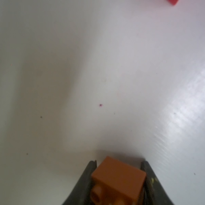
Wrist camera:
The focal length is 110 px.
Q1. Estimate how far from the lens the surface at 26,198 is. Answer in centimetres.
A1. The surface at 26,198 sits about 14.0 cm away.

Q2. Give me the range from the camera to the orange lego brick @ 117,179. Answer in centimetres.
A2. Somewhere near 6.9 cm.

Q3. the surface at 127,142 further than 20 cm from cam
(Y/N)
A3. N

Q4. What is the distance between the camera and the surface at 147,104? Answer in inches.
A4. The depth is 3.0 in.

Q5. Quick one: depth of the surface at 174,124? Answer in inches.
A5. Depth: 2.9 in.

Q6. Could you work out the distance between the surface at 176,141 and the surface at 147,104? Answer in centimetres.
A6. ~3.4 cm

